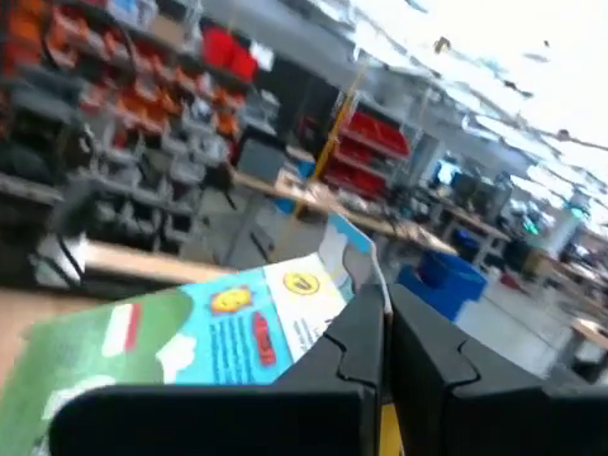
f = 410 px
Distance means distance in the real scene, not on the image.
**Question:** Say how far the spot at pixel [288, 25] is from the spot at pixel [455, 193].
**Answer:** A string stretched from the spot at pixel [288, 25] to the spot at pixel [455, 193] would measure 2.91 m.

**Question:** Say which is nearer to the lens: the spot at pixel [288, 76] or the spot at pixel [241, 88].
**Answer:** Of the spot at pixel [288, 76] and the spot at pixel [241, 88], the shallower in depth is the spot at pixel [241, 88].

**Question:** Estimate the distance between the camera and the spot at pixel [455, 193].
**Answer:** Looking through the camera, the spot at pixel [455, 193] is about 5.23 m away.

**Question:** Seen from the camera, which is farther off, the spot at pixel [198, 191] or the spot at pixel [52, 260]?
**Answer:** Of the spot at pixel [198, 191] and the spot at pixel [52, 260], the one with the larger depth is the spot at pixel [198, 191].

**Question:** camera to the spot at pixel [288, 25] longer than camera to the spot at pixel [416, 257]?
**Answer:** yes

